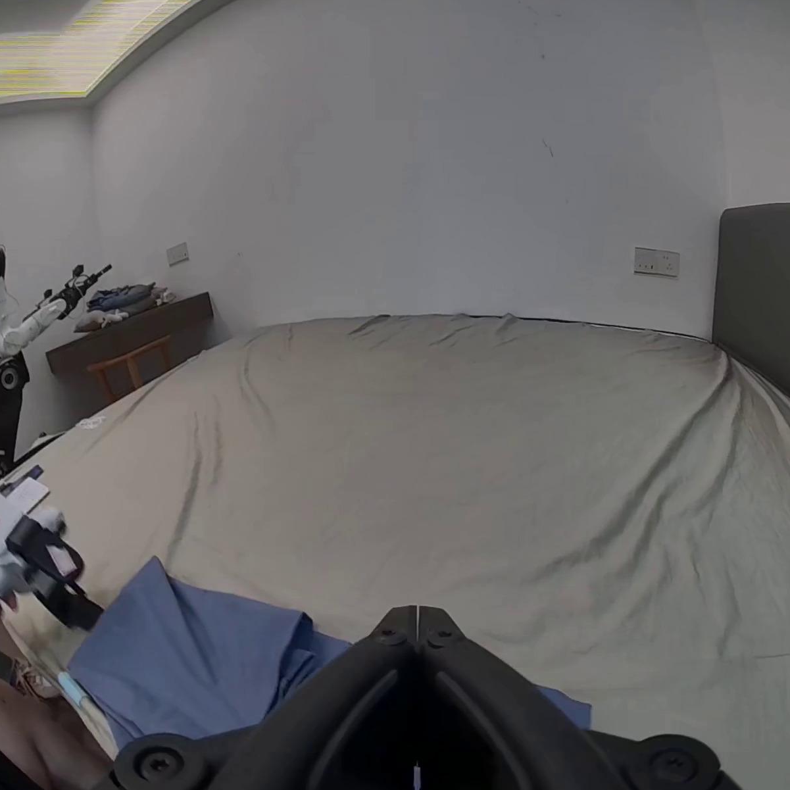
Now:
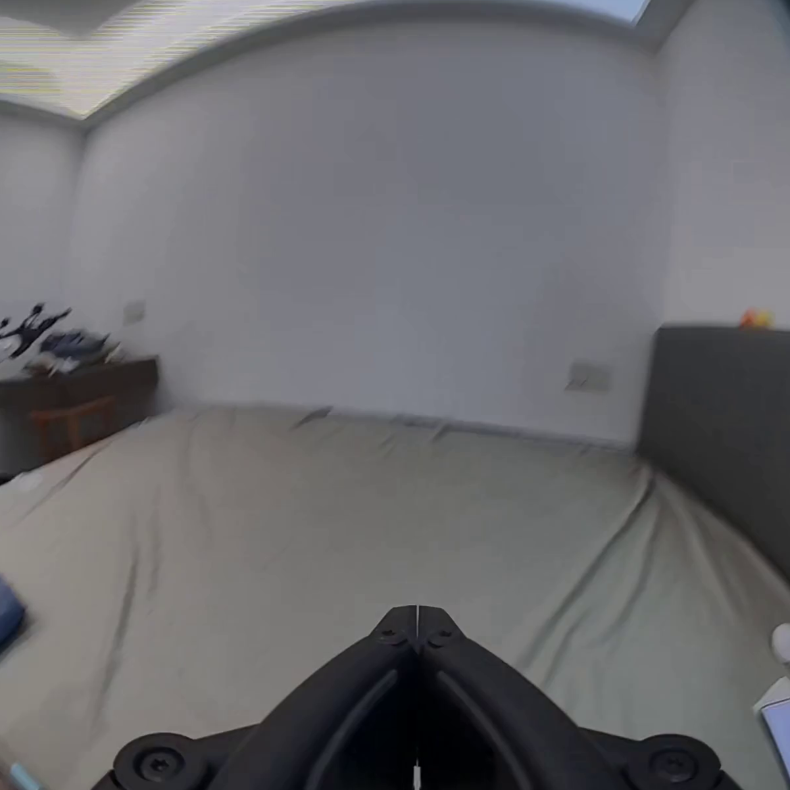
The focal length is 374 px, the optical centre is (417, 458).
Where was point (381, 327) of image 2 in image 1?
[432, 225]
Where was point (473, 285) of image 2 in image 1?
[522, 174]
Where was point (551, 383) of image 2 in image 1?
[616, 269]
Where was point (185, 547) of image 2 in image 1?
[247, 446]
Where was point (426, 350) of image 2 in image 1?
[481, 243]
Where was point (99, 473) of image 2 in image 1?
[159, 403]
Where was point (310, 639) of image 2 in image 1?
[378, 514]
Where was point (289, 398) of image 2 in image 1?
[346, 310]
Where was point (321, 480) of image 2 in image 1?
[385, 373]
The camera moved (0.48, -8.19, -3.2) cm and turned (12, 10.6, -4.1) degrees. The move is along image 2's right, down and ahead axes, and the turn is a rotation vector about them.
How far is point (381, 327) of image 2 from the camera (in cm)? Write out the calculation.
In image 1: (432, 225)
Lens distortion: too large to triangulate
Depth by eye ~ 139.7 cm
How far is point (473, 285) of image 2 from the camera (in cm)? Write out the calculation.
In image 1: (522, 174)
Lens distortion: too large to triangulate
Depth by eye ~ 130.1 cm
